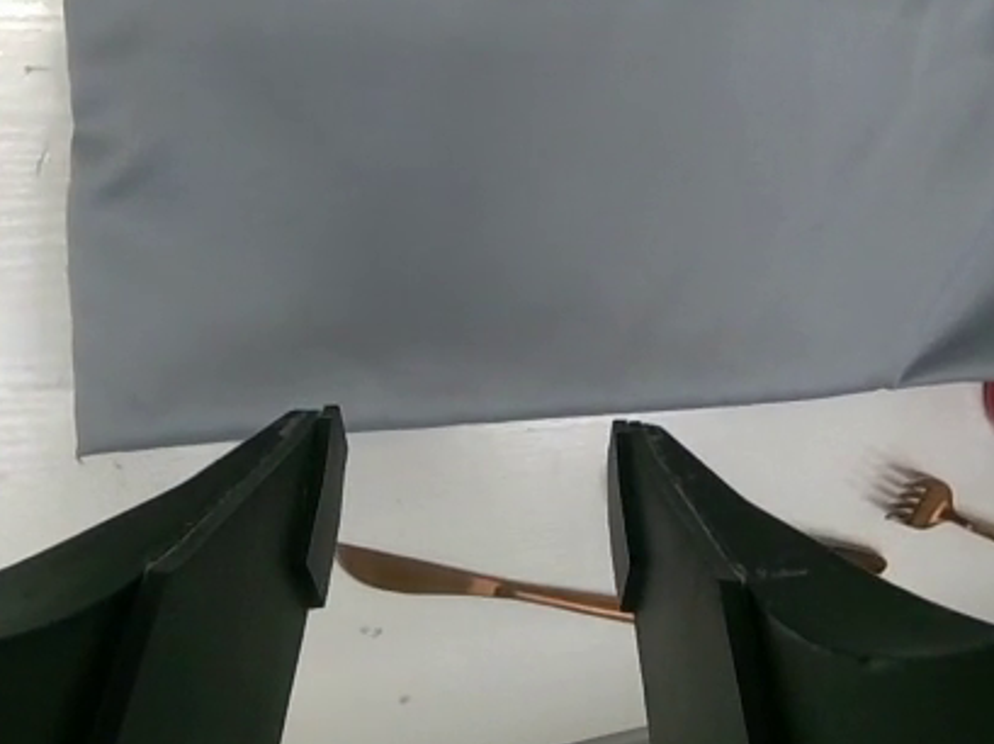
Measured at the fingertips, my distance to the fork at 915,499 is 37.1 centimeters.
From the viewpoint of this photo, the fabric at 526,79 is 30.7 centimeters away.
Compared with the jaws, the fabric at 526,79 is off to the right.
